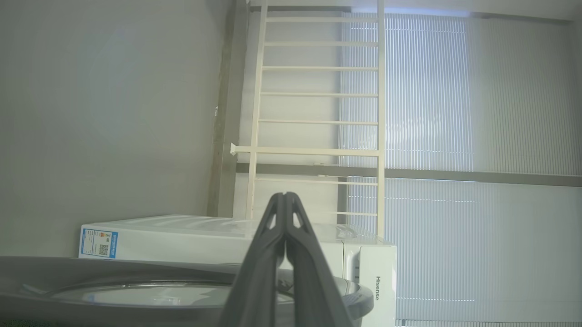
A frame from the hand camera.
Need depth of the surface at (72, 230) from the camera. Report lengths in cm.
about 52.4 cm
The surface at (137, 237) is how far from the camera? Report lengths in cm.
about 49.8 cm
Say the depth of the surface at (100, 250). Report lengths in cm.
about 49.3 cm
